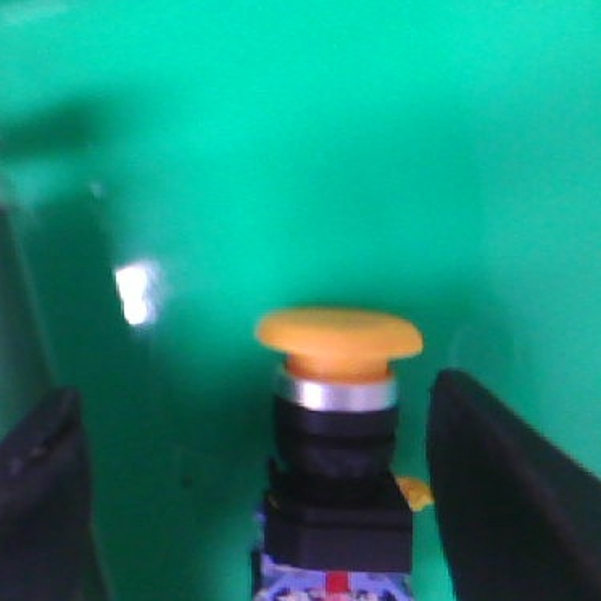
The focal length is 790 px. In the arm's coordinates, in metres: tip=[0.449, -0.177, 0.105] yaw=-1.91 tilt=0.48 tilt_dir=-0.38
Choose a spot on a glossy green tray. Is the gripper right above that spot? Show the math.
Glossy green tray: pixel (455, 94)
Spot straight below the gripper: (256, 392)
Error right in the picture: about 0.054 m
Error up in the picture: about 0.075 m
Picture right, in the arm's axes = (cos(yaw), sin(yaw)) = (cos(-1.91), sin(-1.91)) = (-0.333, -0.943)
Picture up, in the arm's axes = (-sin(yaw), cos(yaw)) = (0.943, -0.333)
Move = error right * picture right + error up * picture up = 0.054 * (-0.333, -0.943) + 0.075 * (0.943, -0.333) = (0.053, -0.076) m
Target = tip + move = (0.449, -0.177) + (0.053, -0.076) = (0.502, -0.253) m
Length of the move = sqrt(0.053^2 + (-0.076)^2) = 0.093 m
Lined up (within 0.02 m)? 0.093 >= 0.02, so no
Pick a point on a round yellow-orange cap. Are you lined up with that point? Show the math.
Round yellow-orange cap: pixel (332, 344)
Spot straight below the gripper: (256, 392)
Error right in the picture: about 0.016 m
Error up in the picture: about 0.012 m
Picture right, in the arm's axes = (cos(yaw), sin(yaw)) = (cos(-1.91), sin(-1.91)) = (-0.333, -0.943)
Picture up, in the arm's axes = (-sin(yaw), cos(yaw)) = (0.943, -0.333)
Move = error right * picture right + error up * picture up = 0.016 * (-0.333, -0.943) + 0.012 * (0.943, -0.333) = (0.006, -0.019) m
Target = tip + move = (0.449, -0.177) + (0.006, -0.019) = (0.455, -0.196) m
Length of the move = sqrt(0.006^2 + (-0.019)^2) = 0.01992 m
Lined up (within 0.02 m)? 0.01992 < 0.02, so yes
